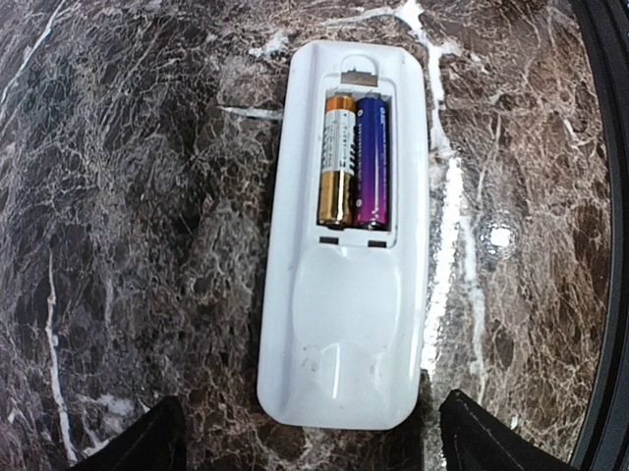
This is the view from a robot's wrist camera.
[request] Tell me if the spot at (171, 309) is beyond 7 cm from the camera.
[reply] Yes
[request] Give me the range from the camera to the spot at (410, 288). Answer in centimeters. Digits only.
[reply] 9.0
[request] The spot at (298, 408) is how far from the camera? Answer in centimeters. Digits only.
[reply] 8.8
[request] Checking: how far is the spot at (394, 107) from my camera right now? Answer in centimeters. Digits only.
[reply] 10.1
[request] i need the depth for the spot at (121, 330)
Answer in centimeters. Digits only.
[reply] 11.0
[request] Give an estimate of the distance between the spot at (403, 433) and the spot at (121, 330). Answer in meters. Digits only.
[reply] 0.109
